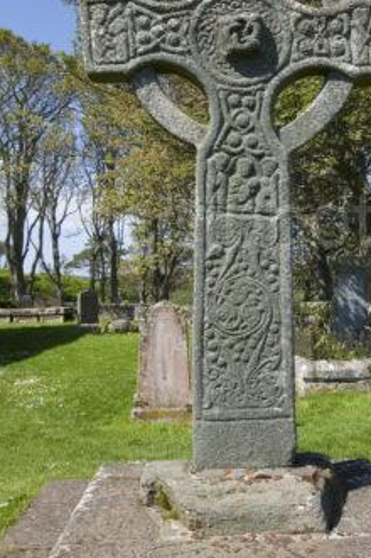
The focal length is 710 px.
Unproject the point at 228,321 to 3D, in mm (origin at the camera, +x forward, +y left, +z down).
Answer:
(3268, -200, 192)

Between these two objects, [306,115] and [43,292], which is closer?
[306,115]

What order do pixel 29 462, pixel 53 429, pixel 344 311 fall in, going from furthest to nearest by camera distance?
pixel 344 311
pixel 53 429
pixel 29 462

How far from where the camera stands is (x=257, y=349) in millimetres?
3268

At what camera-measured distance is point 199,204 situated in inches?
129

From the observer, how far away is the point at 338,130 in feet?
41.8

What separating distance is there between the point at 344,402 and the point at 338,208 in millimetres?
6367

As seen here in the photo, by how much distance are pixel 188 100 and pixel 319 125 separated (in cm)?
1190

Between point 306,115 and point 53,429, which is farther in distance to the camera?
point 53,429

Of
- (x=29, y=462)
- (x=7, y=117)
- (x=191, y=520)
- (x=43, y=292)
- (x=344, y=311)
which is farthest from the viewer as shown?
(x=43, y=292)

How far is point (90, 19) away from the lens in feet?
11.2

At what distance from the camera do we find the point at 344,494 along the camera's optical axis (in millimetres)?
3313

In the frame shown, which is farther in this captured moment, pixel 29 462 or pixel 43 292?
pixel 43 292

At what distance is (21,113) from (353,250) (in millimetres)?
20395

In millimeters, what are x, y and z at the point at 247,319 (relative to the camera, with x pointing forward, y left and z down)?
(3266, -286, 185)

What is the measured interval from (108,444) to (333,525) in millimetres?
4502

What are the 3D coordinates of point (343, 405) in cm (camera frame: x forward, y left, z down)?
(924, -207, 165)

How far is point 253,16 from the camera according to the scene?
3.20 meters

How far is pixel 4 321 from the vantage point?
85.9 ft

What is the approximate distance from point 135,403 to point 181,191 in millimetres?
9289

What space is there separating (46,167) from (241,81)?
32.1m

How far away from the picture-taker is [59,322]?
25.6 metres

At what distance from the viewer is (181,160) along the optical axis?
15.4 metres
